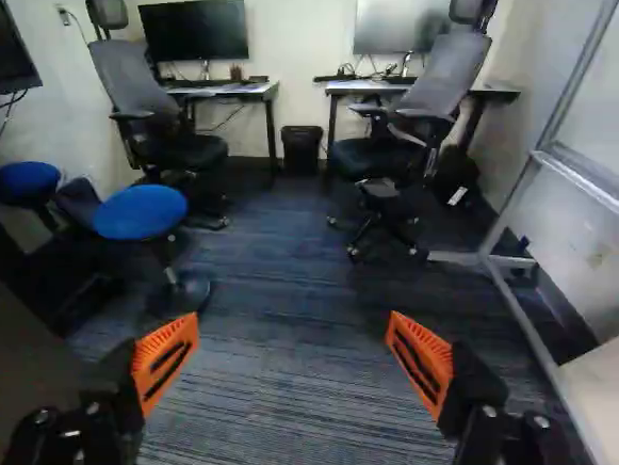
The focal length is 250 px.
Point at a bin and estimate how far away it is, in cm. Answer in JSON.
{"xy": [303, 148], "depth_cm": 224.4}
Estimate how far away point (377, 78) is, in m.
1.90
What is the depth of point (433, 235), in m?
1.67
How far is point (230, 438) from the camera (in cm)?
84.6
